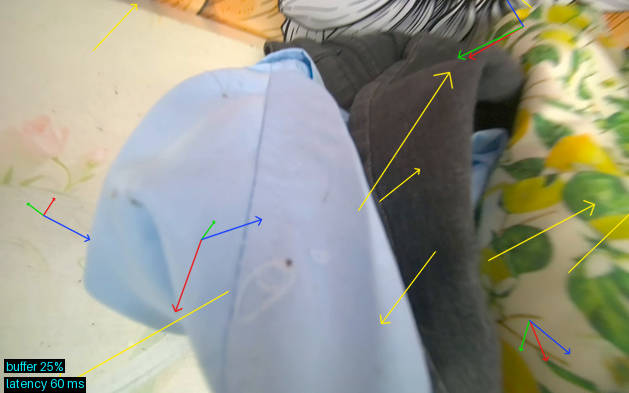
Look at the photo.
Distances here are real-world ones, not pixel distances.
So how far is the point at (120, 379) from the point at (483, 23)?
Looks like 15.9 inches.

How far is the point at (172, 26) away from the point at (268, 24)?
Best guess: 3.7 inches.

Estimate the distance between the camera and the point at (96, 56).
Depth: 6.9 inches.

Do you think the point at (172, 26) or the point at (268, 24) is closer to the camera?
That would be the point at (172, 26).

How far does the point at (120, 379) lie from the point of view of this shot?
5.3 inches or so.

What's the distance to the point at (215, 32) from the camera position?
Looks like 8.7 inches.

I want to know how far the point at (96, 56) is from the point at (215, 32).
That's roughly 4.0 inches.

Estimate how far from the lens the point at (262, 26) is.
Depth: 9.5 inches.

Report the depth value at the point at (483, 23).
The depth is 8.8 inches.

